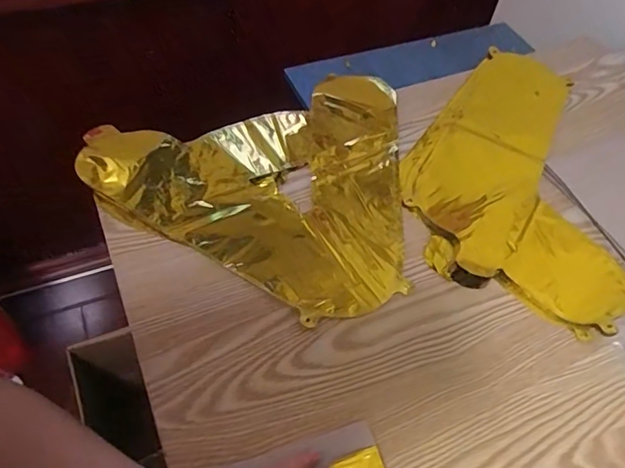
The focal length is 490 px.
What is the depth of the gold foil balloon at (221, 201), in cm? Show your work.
Edge pixels: (74, 167), (397, 167)
True span ≈ 37.3 cm
Span in the image = 397 − 74 = 323 px
Distance from the camera = focal length × true span / span in the image = 490 × 37.3 / 323 = 56.6 cm
